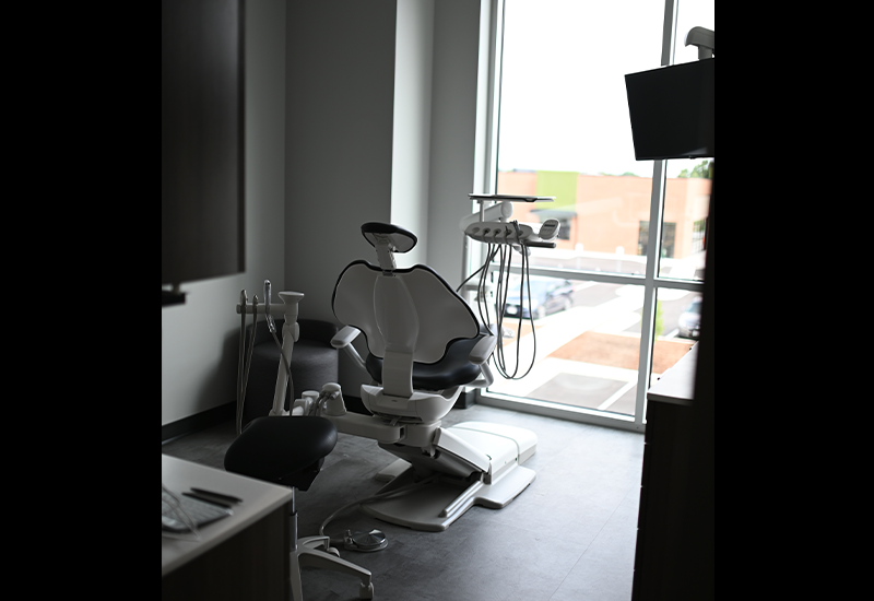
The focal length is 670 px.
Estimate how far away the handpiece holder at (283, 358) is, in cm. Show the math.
Edge pixels: (268, 280), (268, 414)
True size ≈ 42.7 cm
Size in pixels = 414 - 280 = 134 px
Distance from the camera = focal length * true size / size in pixels = 670 * 42.7 / 134 = 213.5 cm
